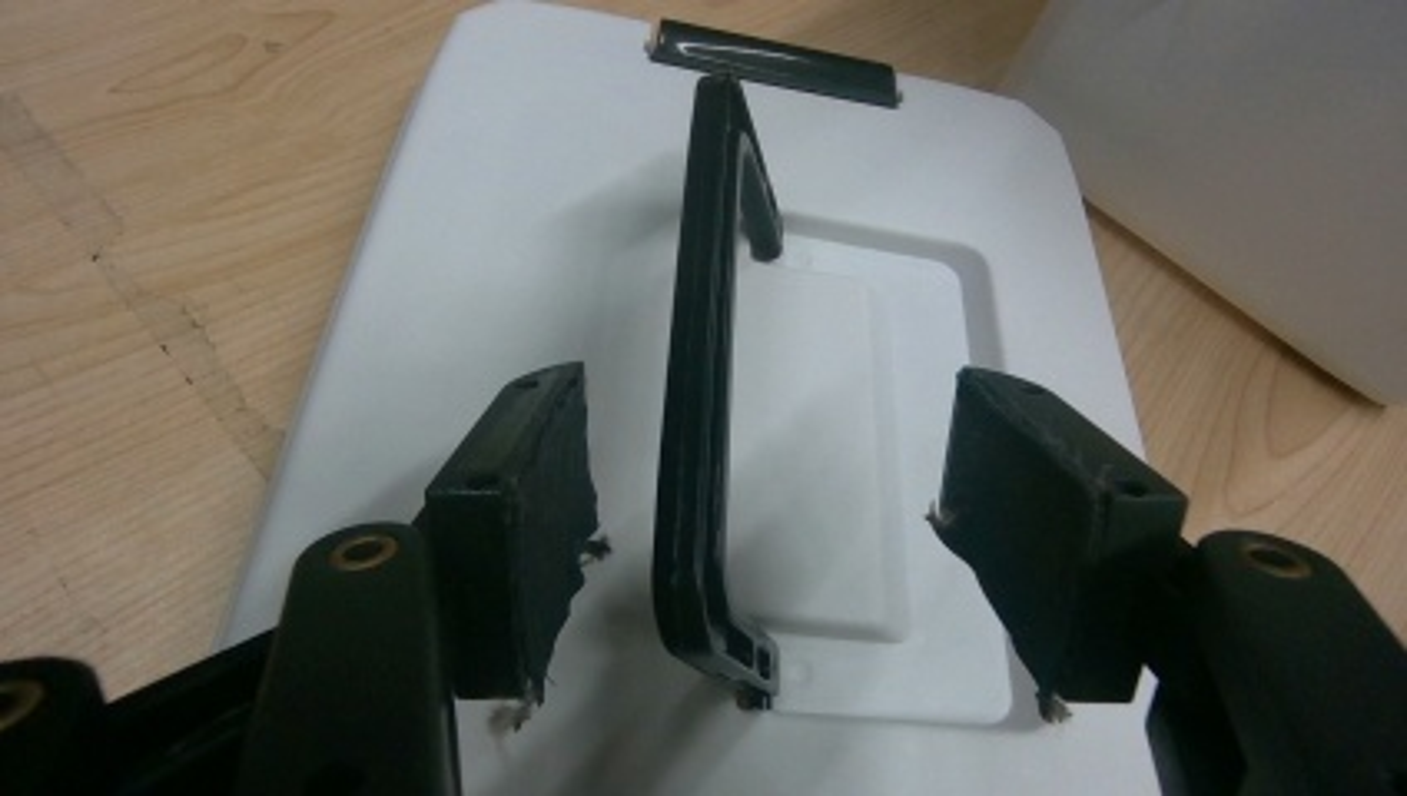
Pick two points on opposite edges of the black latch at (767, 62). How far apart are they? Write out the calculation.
True size ≈ 6.7 cm
Opposite edges: (653, 39), (897, 88)
Apparent size = sqrt((897 - 653)^2 + (88 - 39)^2) = 249 px
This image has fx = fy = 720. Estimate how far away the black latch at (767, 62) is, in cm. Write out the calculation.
Distance = focal length * true size / apparent size = 720 * 6.7 / 249 = 19.4 cm
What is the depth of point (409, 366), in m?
0.138
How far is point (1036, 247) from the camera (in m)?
0.180
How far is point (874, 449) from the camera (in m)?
0.147
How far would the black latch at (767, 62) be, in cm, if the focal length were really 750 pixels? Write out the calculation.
Distance = focal length * true size / apparent size = 750 * 6.7 / 249 = 20.2 cm
